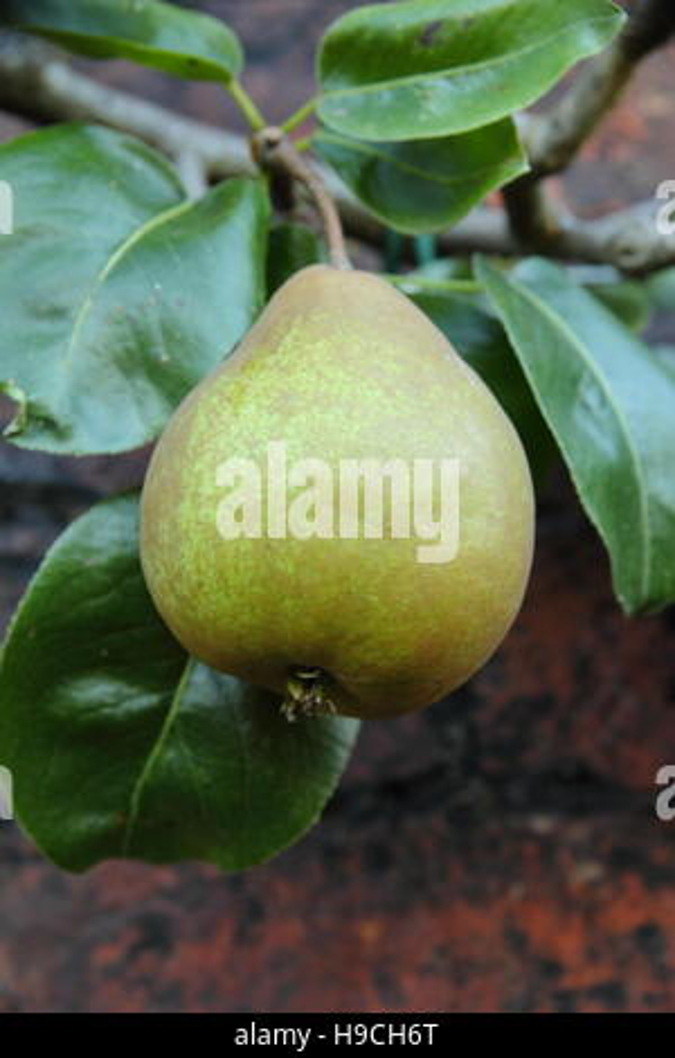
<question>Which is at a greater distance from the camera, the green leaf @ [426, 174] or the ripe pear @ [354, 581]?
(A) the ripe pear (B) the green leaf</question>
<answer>(B)</answer>
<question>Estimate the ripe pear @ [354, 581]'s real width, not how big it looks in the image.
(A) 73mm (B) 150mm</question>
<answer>(A)</answer>
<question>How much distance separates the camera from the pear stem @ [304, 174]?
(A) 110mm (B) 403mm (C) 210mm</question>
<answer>(B)</answer>
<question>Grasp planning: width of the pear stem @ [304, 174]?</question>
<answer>3mm.</answer>
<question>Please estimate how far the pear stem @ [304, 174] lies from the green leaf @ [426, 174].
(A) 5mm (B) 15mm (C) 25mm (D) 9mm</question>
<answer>(C)</answer>
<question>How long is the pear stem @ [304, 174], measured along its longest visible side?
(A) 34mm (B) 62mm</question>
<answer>(A)</answer>
